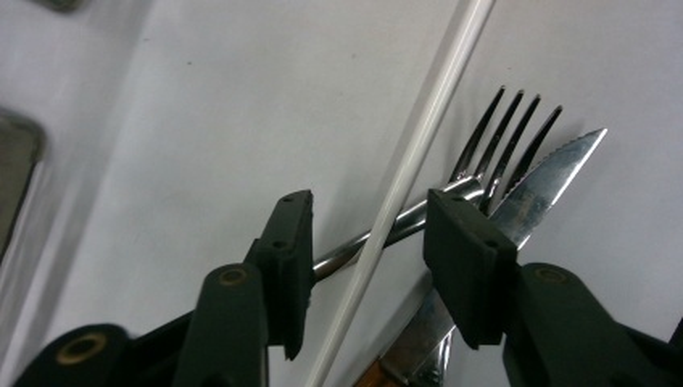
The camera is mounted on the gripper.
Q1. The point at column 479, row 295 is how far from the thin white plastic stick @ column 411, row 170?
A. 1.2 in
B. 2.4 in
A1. B

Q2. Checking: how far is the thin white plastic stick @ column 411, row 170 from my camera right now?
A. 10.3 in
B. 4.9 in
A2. B

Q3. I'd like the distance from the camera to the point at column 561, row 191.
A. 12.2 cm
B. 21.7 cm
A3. A

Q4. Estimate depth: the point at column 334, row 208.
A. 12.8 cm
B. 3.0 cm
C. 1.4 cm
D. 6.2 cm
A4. A

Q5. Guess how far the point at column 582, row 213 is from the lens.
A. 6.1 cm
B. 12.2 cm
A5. B

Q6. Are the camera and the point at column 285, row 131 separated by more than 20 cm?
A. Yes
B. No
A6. B

